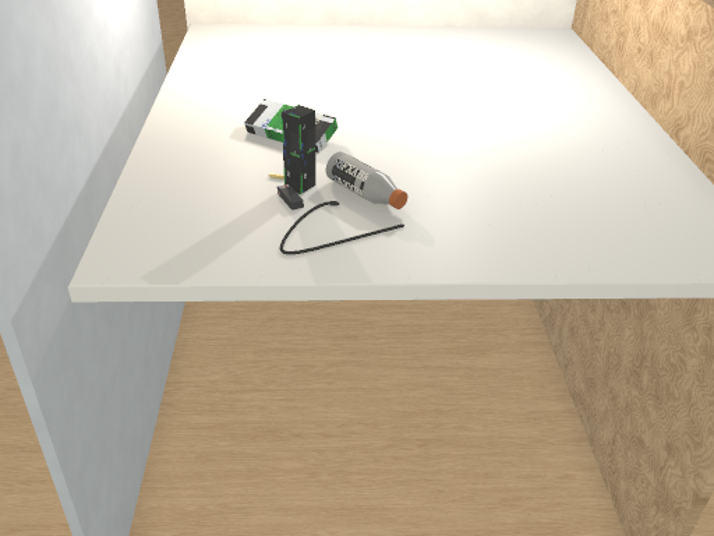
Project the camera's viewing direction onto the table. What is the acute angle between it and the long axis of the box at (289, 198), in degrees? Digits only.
29

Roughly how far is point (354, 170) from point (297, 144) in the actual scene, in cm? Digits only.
10.3

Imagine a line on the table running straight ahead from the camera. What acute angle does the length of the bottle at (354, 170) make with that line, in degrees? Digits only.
44

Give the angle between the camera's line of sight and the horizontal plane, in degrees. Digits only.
36

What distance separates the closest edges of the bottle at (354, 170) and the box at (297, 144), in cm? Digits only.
1.8

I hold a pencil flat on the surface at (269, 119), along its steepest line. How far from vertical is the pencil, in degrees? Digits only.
70

